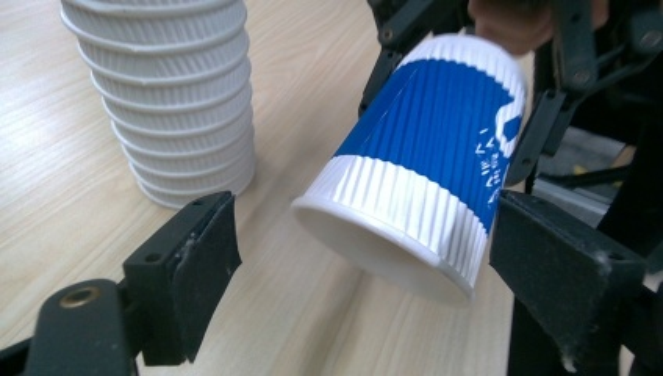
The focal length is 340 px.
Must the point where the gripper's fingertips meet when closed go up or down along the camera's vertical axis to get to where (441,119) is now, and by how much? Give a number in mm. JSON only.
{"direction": "up", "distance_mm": 30}

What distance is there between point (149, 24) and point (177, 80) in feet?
0.080

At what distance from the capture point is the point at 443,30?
16.6 cm

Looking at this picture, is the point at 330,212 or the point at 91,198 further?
the point at 91,198

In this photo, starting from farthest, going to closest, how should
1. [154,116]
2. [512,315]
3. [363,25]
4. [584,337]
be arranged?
[363,25] → [512,315] → [154,116] → [584,337]

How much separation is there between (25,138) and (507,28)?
31.0 cm

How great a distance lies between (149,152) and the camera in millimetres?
178

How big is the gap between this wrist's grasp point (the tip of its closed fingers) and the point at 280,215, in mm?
116

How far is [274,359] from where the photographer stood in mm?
164

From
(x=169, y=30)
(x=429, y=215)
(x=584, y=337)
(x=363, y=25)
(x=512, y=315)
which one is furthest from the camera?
(x=363, y=25)

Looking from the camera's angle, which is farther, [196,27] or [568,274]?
[196,27]

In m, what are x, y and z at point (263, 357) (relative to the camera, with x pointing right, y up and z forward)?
(-0.033, -0.082, 0.164)

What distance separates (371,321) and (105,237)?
15.9 cm

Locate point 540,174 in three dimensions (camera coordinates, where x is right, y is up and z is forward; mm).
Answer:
(779, 51, 1261)

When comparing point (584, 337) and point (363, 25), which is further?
point (363, 25)

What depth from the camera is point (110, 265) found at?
18.4 centimetres

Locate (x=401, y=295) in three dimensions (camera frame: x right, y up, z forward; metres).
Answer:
(0.040, -0.061, 0.195)

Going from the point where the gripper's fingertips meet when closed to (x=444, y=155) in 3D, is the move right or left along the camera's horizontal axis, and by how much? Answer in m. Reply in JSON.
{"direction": "right", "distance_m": 0.027}

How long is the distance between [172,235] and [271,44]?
341 mm

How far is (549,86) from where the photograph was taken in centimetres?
13.6

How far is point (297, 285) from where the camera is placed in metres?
0.191

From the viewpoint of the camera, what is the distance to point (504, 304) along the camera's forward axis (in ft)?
0.651

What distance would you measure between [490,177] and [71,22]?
0.566ft

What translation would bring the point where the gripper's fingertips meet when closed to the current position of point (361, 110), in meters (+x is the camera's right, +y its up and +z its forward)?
(0.005, 0.045, 0.052)

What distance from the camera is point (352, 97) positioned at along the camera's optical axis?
0.321 m

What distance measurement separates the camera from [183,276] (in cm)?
6.8
